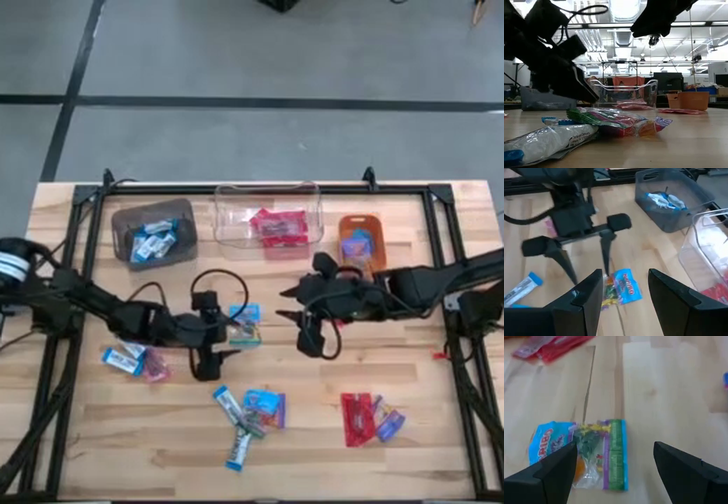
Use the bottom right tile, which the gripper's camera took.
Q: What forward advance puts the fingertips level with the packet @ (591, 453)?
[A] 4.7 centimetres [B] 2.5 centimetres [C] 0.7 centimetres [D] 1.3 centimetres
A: [B]
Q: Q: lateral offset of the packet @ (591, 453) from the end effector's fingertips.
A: 2.0 centimetres left
